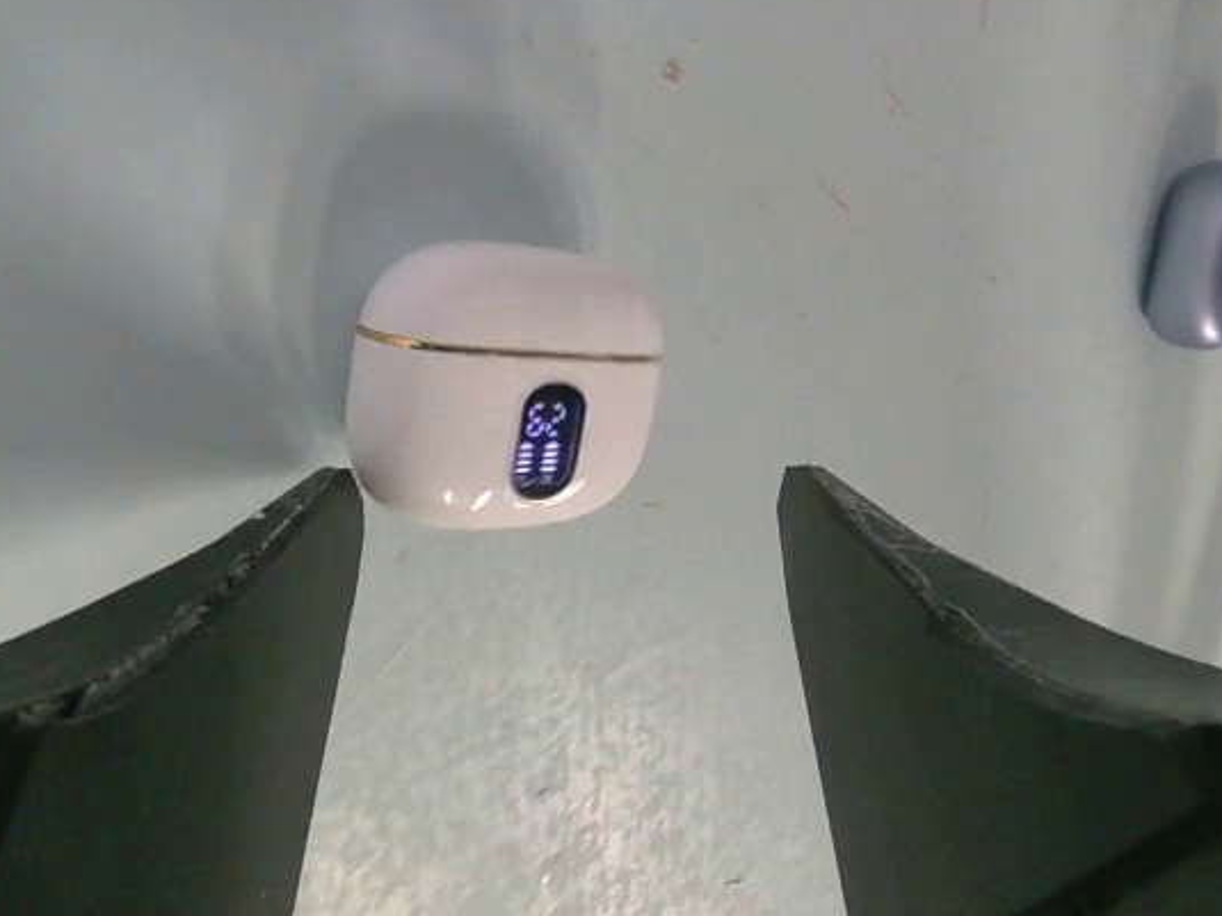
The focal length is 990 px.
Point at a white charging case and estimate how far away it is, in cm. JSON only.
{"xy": [512, 334], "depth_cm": 14.5}
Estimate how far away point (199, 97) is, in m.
0.131
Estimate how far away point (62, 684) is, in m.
0.072
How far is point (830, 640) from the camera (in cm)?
11.8
